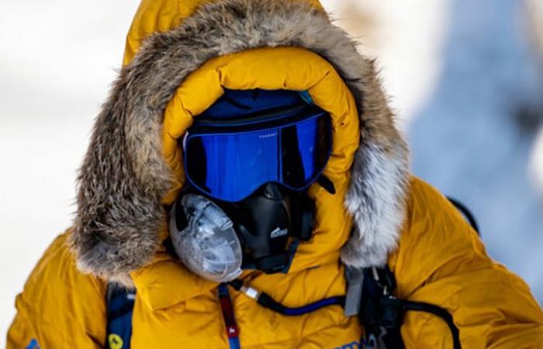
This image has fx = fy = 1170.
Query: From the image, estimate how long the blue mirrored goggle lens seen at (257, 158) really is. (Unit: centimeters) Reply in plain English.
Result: Taking its longest dimension, the blue mirrored goggle lens seen at (257, 158) measures about 16.5 cm.
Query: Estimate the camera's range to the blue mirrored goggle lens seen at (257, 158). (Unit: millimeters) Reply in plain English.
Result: Seen from the camera, the blue mirrored goggle lens seen at (257, 158) lies at a depth of 1308 mm.
